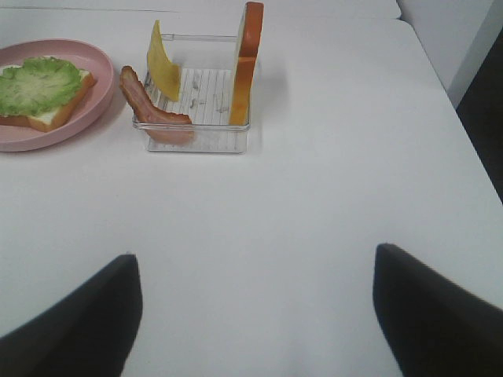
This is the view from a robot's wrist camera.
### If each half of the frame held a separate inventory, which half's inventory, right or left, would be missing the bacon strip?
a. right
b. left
a

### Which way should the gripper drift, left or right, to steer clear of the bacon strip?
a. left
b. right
b

